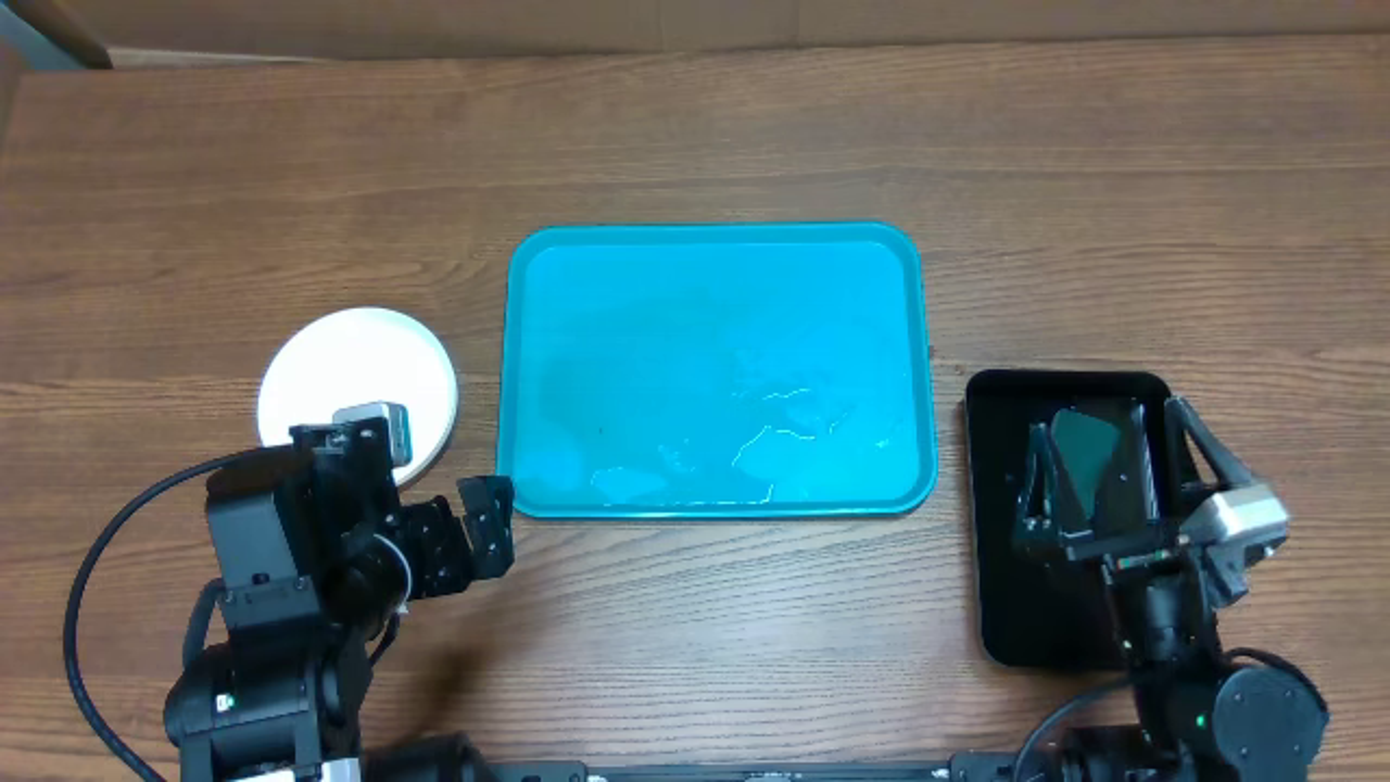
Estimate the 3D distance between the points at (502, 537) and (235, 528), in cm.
18.2
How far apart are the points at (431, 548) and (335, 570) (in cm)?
7.2
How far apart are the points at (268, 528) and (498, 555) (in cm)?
17.1
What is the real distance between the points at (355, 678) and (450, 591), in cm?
13.6
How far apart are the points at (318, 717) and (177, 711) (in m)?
0.075
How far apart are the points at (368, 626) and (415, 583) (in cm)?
5.9
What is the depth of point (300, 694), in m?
0.468
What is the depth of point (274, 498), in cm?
50.4
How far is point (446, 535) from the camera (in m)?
0.626
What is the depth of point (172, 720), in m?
0.478
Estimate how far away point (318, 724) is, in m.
0.463
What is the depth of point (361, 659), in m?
0.520
